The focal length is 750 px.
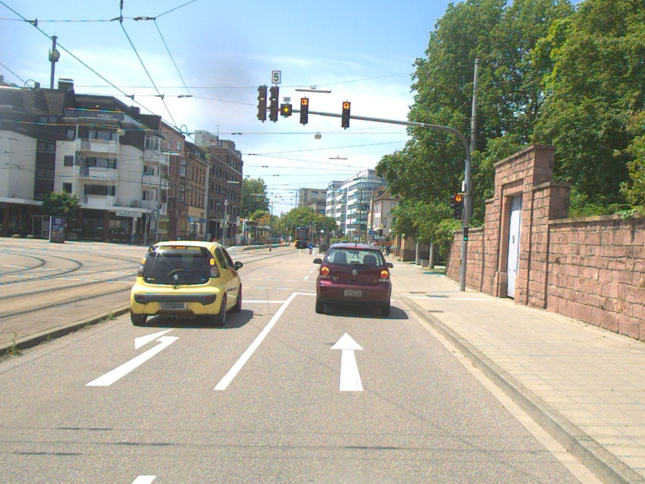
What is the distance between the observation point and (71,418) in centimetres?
656

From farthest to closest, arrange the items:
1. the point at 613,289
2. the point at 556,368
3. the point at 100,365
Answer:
the point at 613,289, the point at 100,365, the point at 556,368

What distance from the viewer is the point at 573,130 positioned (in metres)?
23.8

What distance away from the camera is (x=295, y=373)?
29.2 ft

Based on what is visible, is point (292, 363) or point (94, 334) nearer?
point (292, 363)

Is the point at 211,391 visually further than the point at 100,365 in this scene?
No

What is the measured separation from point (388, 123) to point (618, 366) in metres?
17.3

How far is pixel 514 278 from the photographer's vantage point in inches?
836

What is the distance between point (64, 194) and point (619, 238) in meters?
71.8

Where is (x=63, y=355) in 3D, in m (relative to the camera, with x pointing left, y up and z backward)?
(3.35, -1.40, -9.90)

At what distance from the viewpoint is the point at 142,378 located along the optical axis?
8520 mm

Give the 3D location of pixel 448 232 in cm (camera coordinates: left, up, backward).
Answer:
(-547, 37, -3222)

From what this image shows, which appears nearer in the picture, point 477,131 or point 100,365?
point 100,365

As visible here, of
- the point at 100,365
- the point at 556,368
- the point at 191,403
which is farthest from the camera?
the point at 100,365

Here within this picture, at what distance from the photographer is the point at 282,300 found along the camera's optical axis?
18309 mm

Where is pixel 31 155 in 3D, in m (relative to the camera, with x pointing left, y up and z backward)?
(30.72, 8.76, -81.05)

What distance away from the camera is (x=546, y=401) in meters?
6.79

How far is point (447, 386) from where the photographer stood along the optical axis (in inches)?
317

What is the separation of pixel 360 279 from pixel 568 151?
11.9m

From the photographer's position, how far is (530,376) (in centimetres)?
816

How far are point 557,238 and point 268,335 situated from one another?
7598mm

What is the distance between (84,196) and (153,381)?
75.9 meters

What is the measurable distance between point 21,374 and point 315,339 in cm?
459
